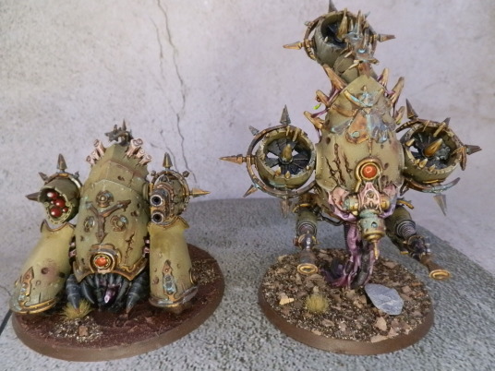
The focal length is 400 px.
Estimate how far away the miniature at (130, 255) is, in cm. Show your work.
Endpoints: (123, 121), (123, 358)
Real size ≈ 8.7 cm
Apparent size = 358 − 121 = 237 px
Distance = focal length × real size / apparent size = 400 × 8.7 / 237 = 14.7 cm
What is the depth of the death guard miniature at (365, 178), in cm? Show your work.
Endpoints: (330, 0), (330, 351)
Real size ≈ 11.9 cm
Apparent size = 351 − 0 = 351 px
Distance = focal length × real size / apparent size = 400 × 11.9 / 351 = 13.6 cm
